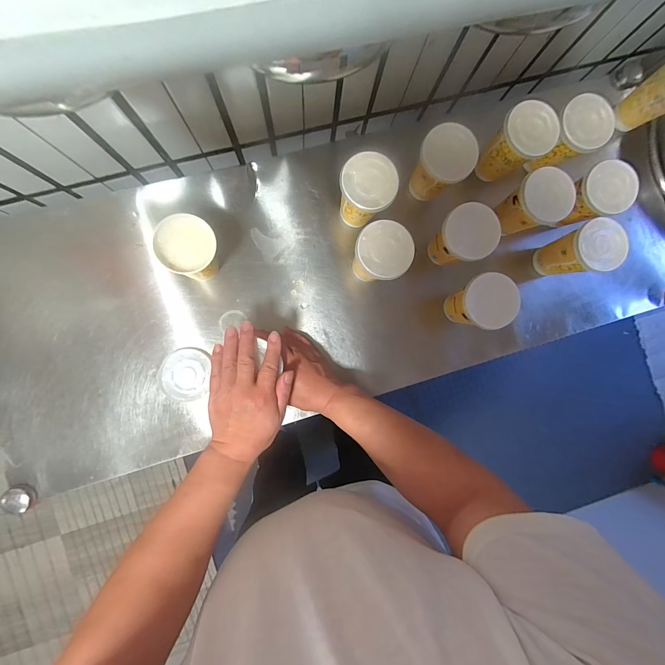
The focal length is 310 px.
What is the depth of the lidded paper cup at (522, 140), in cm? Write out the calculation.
Opposite edges: (544, 101), (490, 182)
Real size ≈ 14.9 cm
Size in pixels = √((544 - 490)² + (182 - 101)²) = 97 px
Depth = focal length × real size / size in pixels = 310 × 14.9 / 97 = 47.6 cm
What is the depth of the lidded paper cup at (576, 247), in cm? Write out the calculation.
Opposite edges: (532, 256), (629, 249)
Real size ≈ 15.3 cm
Size in pixels = √((629 - 532)² + (256 - 249)²) = 97 px
Depth = focal length × real size / size in pixels = 310 × 15.3 / 97 = 48.9 cm
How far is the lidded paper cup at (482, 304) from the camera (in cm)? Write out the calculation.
Opposite edges: (443, 303), (520, 303)
Real size ≈ 11.7 cm
Size in pixels = 520 - 443 = 77 px
Depth = focal length × real size / size in pixels = 310 × 11.7 / 77 = 47.1 cm
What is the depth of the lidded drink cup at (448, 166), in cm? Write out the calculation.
Opposite edges: (437, 125), (436, 196)
Real size ≈ 10.8 cm
Size in pixels = √((437 - 436)² + (196 - 125)²) = 71 px
Depth = focal length × real size / size in pixels = 310 × 10.8 / 71 = 47.2 cm
